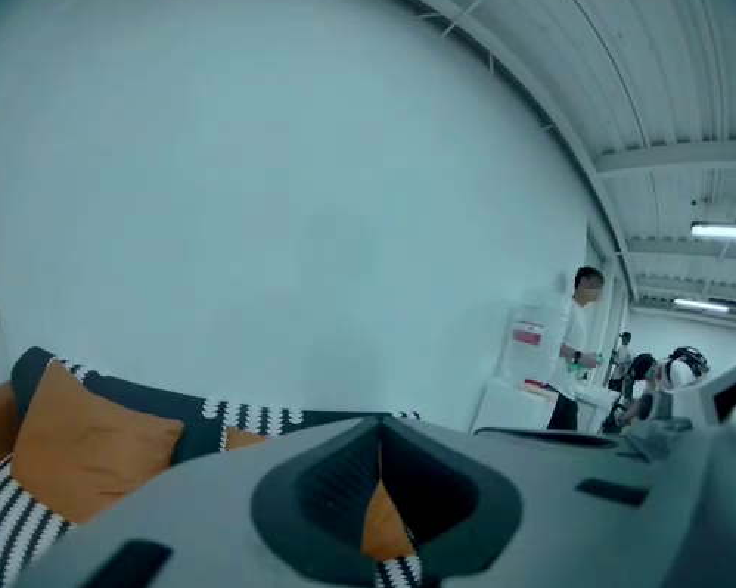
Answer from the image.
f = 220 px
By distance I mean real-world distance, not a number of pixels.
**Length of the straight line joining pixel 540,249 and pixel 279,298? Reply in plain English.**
It's about 149.4 cm.

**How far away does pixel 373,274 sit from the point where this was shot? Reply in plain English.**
Roughly 75.9 cm.

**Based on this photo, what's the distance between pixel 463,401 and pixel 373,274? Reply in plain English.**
About 77.3 cm, straight-line.

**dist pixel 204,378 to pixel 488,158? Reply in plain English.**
approx 152.8 cm

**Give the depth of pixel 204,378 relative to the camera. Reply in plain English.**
I'd say 56.1 cm.

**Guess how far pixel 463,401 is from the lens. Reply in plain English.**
About 96.2 cm.

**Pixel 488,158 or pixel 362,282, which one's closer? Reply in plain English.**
Pixel 362,282 is closer.

